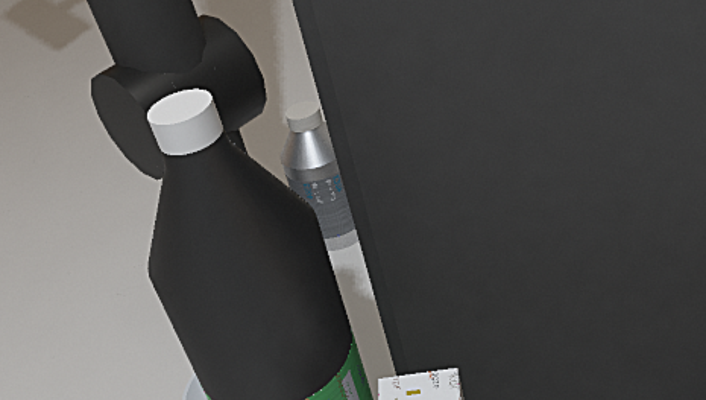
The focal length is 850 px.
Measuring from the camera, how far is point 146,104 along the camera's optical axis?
0.611m

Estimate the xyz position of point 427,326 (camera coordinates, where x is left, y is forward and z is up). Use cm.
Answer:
(-4.5, 51.7, -7.7)

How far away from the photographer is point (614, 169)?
399 mm

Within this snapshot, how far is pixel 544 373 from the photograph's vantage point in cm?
50.3

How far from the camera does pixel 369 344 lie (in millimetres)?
677

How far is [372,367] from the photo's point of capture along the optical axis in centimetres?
65.6

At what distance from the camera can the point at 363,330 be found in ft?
2.267

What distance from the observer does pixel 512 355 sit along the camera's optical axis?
50.4 centimetres

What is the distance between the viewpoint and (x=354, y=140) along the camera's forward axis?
17.64 inches

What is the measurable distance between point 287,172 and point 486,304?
0.307 metres

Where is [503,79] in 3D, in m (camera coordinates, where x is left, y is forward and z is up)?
(-0.069, 0.392, 0.055)

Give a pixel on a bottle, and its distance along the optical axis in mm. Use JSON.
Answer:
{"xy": [318, 174], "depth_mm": 736}
